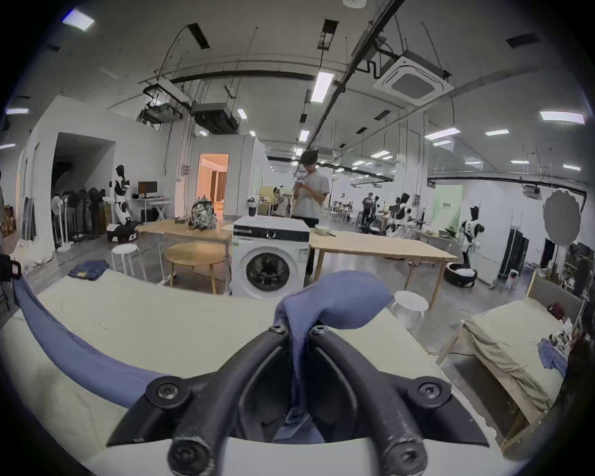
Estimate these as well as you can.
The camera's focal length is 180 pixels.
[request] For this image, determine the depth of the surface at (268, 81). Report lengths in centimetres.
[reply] About 475.7 centimetres
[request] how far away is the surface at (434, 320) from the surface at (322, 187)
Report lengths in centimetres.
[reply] About 213.0 centimetres
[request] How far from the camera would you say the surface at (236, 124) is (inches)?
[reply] About 205.4 inches
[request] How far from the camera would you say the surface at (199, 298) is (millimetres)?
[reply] About 777 millimetres
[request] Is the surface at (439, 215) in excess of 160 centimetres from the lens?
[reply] Yes
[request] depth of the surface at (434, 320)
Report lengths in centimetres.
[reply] About 160.3 centimetres
